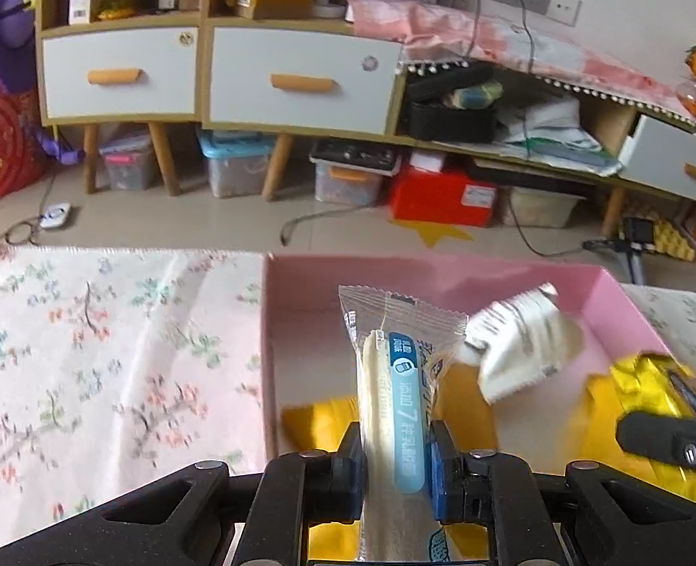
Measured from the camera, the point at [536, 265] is 31.6 cm away.
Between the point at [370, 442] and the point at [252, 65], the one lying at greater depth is the point at [252, 65].
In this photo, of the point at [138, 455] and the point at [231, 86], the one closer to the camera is the point at [138, 455].
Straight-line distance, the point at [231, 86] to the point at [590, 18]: 93.4 cm.
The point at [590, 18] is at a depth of 100.8 cm.
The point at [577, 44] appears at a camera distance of 94.7 cm.
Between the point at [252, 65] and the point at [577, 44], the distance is 75.1 cm.
